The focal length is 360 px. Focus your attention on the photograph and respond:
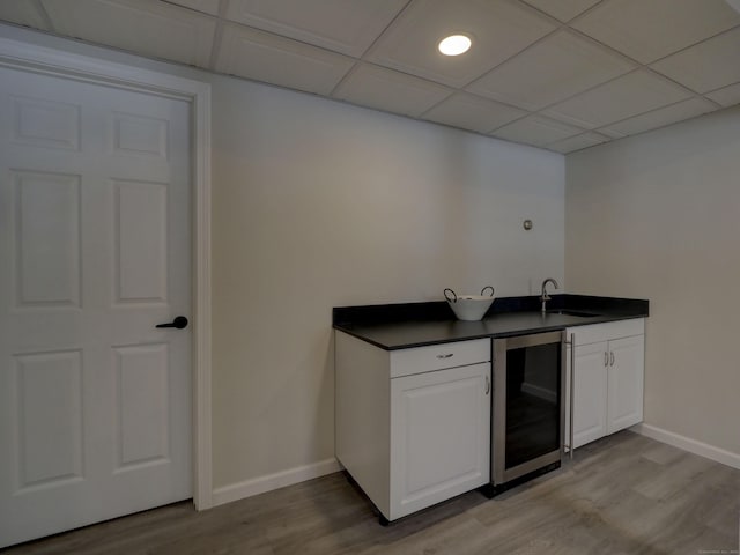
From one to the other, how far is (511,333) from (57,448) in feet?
7.73

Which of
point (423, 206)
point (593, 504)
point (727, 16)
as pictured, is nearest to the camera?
point (727, 16)

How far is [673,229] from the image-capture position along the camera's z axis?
2611 mm

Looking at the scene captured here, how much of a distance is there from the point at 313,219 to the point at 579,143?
2395mm

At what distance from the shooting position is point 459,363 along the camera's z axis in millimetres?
1886

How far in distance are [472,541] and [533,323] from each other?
4.22ft

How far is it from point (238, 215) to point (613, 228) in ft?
9.51

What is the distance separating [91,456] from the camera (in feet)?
5.82

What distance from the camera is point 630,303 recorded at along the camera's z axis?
2855mm

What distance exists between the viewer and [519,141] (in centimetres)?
300

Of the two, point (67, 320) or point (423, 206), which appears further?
point (423, 206)

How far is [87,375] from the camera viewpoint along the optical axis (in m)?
1.76

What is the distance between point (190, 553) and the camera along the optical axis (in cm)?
161

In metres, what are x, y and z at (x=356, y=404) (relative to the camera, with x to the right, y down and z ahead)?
(-0.07, 0.70, 2.00)

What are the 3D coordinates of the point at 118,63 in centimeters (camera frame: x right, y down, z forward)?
(-120, -102, 172)

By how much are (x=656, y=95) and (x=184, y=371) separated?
3.19 m

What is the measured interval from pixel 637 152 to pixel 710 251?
2.99 feet

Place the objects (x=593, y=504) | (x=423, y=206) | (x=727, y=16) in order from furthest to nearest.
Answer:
(x=423, y=206) → (x=593, y=504) → (x=727, y=16)

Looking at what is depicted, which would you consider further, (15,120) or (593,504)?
(593,504)

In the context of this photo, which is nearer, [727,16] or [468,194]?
[727,16]

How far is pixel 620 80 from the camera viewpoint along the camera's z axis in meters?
2.03

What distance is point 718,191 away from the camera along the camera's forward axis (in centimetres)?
240

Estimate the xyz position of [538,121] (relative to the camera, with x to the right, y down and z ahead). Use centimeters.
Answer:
(121, -112, 260)
